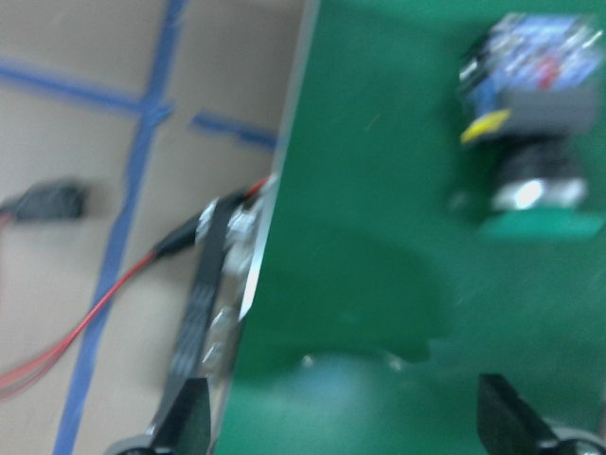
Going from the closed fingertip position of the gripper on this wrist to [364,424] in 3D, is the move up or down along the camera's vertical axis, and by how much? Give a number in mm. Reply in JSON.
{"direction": "down", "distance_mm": 19}

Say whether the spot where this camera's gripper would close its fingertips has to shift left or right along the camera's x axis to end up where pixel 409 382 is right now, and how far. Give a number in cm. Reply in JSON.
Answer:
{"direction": "right", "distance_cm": 2.8}

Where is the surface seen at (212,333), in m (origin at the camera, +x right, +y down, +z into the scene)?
(-0.038, 0.042, 0.180)

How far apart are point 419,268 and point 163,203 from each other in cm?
14.0

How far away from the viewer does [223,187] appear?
237mm

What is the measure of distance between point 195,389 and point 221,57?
0.566 feet

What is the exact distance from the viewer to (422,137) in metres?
0.169

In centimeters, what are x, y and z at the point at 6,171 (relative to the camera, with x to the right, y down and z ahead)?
(-15.6, -3.0, 22.9)

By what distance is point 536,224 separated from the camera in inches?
6.79

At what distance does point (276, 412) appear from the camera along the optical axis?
0.170 m

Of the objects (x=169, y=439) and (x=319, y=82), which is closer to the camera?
(x=169, y=439)

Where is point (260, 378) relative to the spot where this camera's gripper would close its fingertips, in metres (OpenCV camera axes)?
(-0.030, 0.000, 0.008)

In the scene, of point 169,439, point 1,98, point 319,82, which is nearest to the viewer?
point 169,439

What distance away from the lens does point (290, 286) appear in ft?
0.551

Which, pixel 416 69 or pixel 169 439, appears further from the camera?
pixel 416 69

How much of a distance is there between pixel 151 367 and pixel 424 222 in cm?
16.5

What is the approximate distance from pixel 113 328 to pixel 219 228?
0.094 meters

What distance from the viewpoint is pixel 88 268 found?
234 mm

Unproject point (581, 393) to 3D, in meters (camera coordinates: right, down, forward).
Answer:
(0.111, 0.066, 0.175)

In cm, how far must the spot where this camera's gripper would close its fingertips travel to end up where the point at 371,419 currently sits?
2.5

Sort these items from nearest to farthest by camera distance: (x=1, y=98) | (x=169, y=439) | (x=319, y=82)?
(x=169, y=439), (x=319, y=82), (x=1, y=98)

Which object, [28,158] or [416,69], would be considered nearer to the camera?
[416,69]

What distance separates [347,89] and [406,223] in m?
0.056

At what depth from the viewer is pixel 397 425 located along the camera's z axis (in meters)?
0.173

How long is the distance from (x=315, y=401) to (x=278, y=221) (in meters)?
0.071

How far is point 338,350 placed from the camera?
17.0cm

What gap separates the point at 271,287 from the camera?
0.168 meters
